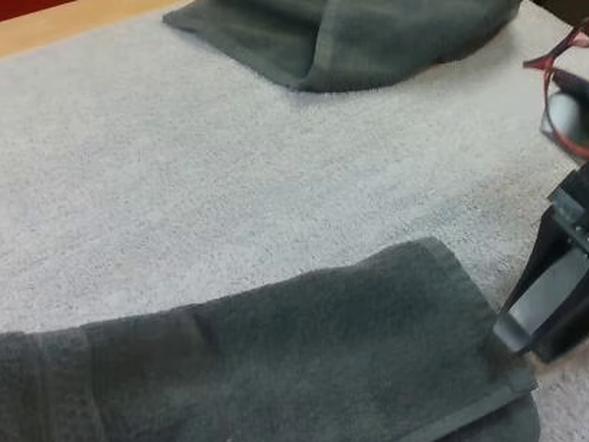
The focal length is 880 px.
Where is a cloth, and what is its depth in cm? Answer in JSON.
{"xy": [331, 28], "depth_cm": 65.6}
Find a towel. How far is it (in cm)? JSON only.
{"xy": [315, 379], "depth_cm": 44.8}
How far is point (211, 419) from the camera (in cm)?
41.3
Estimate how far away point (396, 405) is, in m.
0.443
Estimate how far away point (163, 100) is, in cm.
61.2
